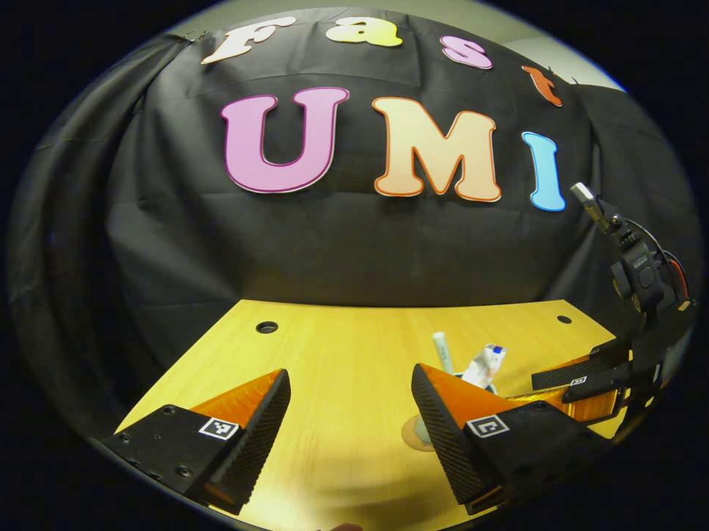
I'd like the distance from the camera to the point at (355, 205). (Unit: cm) approx. 51.8 cm
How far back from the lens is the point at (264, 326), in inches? approx. 19.4 in
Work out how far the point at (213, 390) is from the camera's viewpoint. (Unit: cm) approx. 27.6 cm
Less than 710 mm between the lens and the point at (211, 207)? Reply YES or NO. YES
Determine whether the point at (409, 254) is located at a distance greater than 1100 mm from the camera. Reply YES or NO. NO
